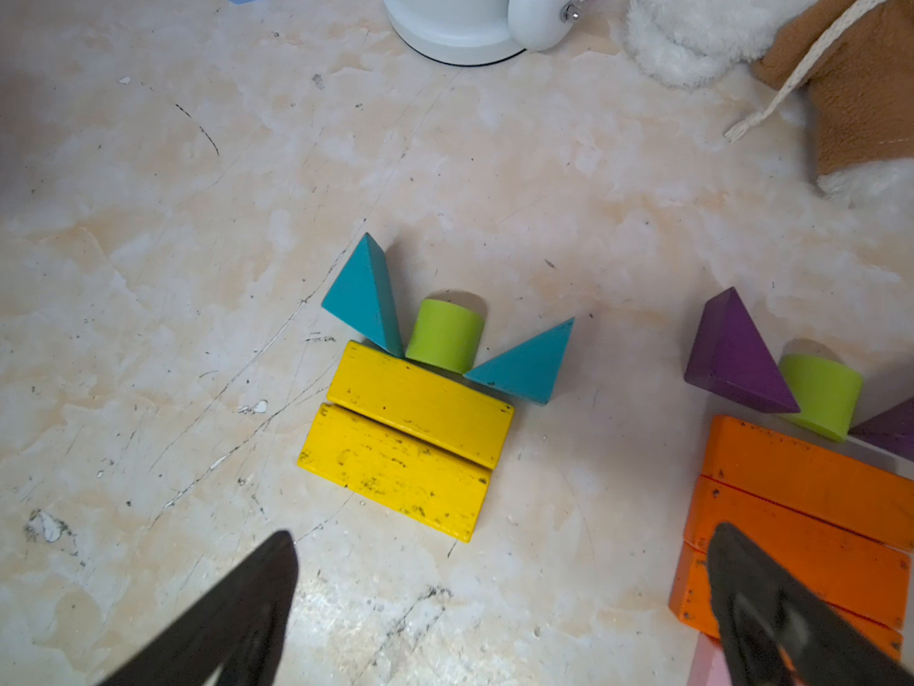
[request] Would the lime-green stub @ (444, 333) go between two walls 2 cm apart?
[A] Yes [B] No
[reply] B
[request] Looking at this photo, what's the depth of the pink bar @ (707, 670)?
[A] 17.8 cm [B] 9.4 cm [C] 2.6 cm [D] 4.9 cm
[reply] A
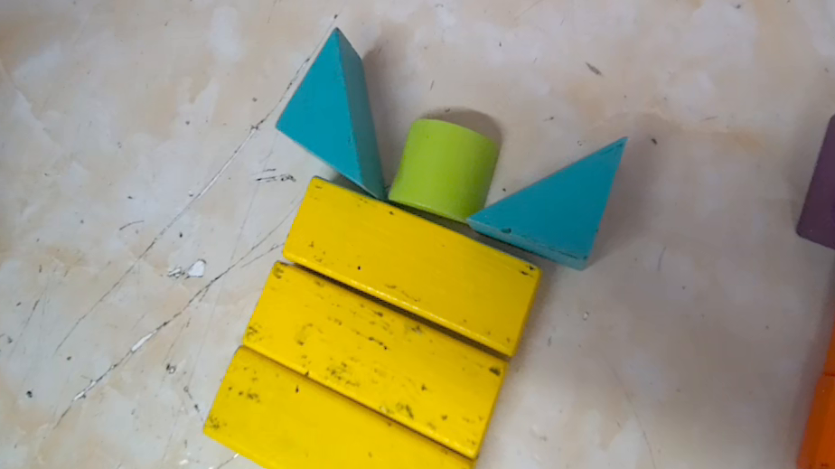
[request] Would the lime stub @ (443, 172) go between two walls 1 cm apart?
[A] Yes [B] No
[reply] B
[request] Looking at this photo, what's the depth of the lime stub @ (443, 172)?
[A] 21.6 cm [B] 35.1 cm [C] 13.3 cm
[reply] A
